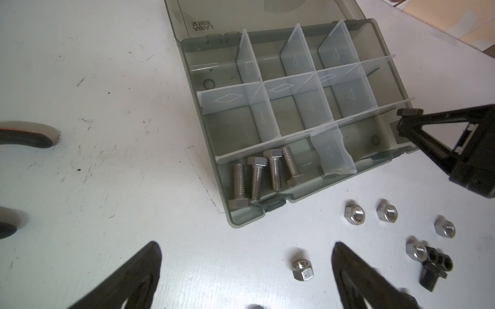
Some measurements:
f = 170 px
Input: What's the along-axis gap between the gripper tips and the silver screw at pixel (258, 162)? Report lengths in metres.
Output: 0.116 meters
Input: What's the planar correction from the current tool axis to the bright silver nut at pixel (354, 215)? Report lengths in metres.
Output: right: 0.155 meters, then down: 0.097 meters
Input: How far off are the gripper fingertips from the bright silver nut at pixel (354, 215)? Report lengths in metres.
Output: 0.219 meters
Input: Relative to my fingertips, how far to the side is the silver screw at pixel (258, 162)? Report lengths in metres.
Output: right: 0.014 meters
